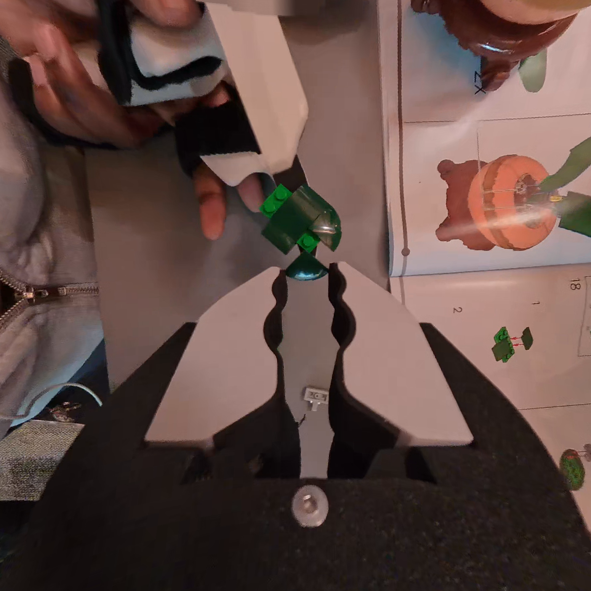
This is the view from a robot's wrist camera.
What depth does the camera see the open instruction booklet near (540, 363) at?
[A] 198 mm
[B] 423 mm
A
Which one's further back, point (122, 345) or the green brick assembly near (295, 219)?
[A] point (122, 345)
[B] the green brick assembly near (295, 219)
A
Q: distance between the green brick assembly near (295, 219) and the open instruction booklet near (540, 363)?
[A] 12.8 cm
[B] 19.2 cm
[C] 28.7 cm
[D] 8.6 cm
B
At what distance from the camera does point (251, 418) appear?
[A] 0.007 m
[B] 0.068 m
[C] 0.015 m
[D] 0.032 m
B
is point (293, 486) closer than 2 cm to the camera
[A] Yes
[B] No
B
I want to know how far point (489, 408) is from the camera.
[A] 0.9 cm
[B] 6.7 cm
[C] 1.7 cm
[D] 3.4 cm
B
